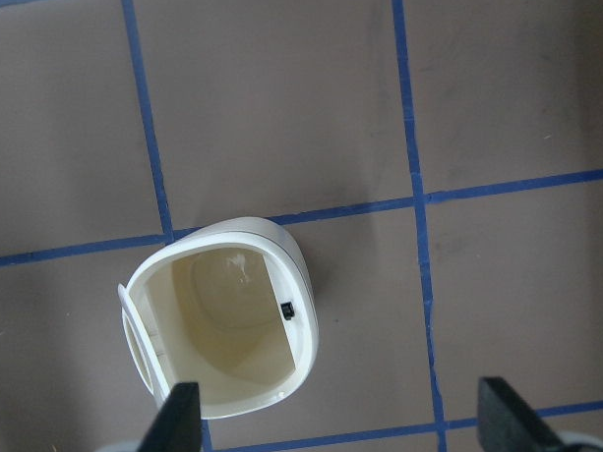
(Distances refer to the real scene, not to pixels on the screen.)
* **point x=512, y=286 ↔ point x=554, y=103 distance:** 18 cm
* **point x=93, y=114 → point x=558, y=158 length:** 44 cm
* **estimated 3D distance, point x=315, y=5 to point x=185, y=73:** 13 cm
